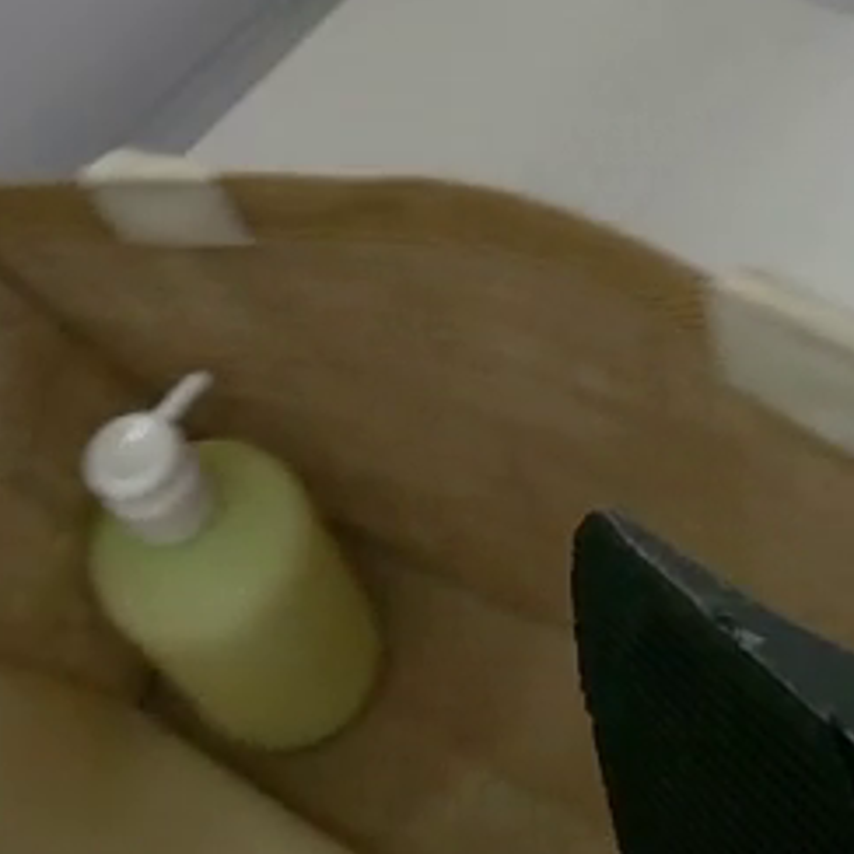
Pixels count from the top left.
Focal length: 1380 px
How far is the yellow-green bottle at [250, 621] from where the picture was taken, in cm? 44.8 centimetres
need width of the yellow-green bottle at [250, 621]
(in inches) 2.9 inches
